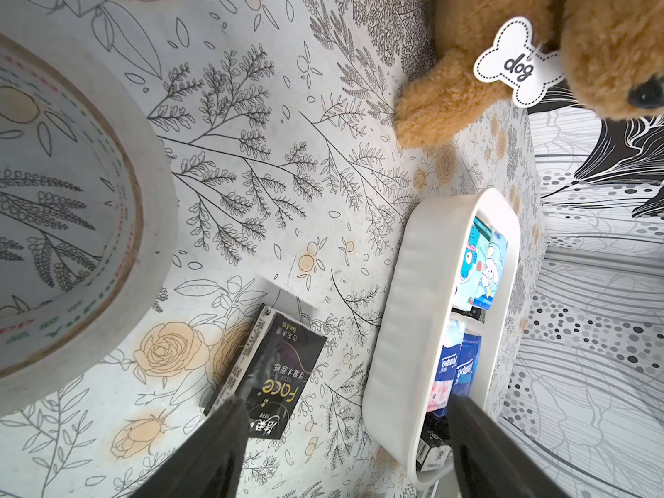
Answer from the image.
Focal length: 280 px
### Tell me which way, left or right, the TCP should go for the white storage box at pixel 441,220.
right

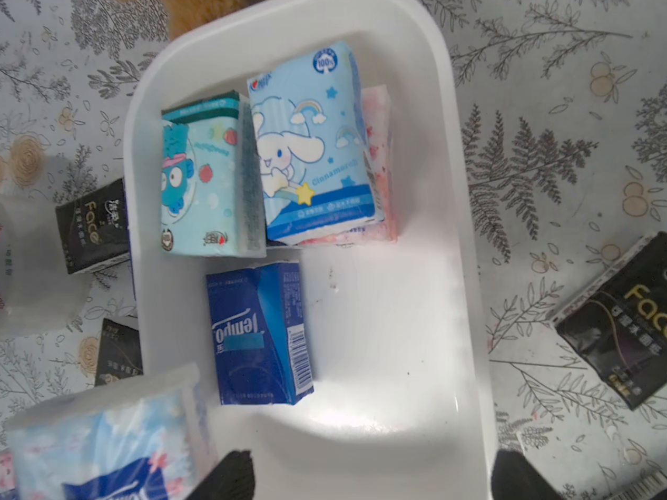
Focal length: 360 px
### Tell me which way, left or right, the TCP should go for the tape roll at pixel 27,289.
left

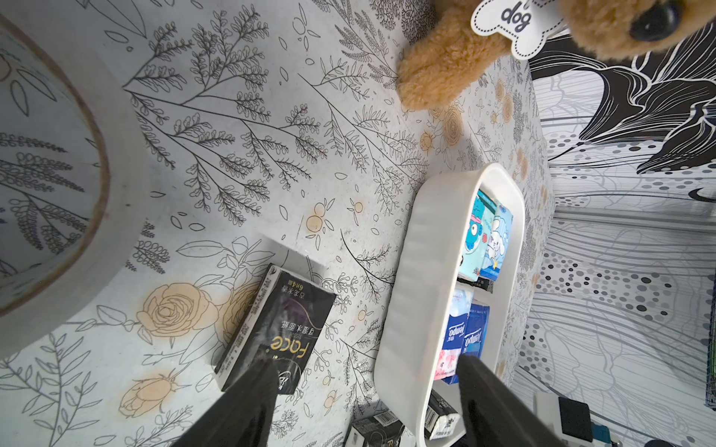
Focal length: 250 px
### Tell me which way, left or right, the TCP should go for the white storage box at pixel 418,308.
right

